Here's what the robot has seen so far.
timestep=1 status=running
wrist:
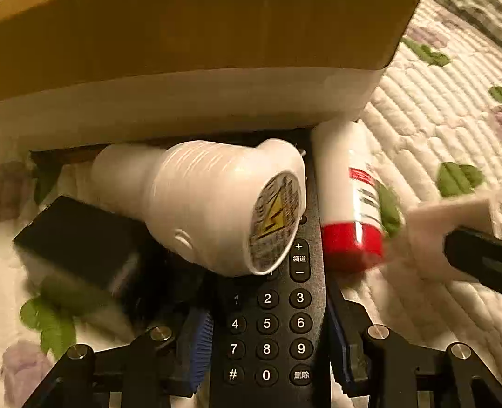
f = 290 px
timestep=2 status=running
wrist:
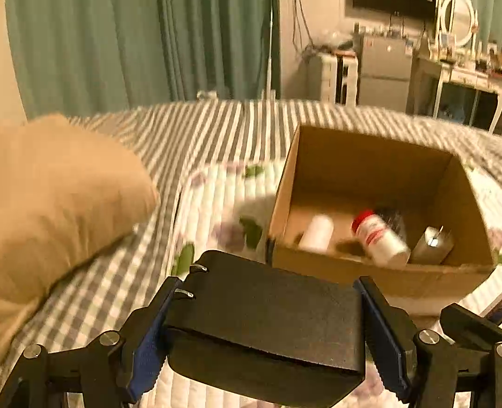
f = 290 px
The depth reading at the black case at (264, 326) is 8 cm.
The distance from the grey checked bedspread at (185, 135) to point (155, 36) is 188 cm.
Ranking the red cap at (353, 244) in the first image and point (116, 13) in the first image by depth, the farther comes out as the red cap at (353, 244) in the first image.
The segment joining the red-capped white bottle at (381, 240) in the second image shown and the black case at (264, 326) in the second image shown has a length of 25 cm.
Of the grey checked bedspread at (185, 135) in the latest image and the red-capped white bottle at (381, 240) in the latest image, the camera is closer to the red-capped white bottle.
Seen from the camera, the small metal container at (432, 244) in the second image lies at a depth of 28 cm.
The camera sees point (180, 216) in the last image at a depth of 36 cm.
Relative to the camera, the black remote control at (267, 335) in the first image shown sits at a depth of 9 cm.
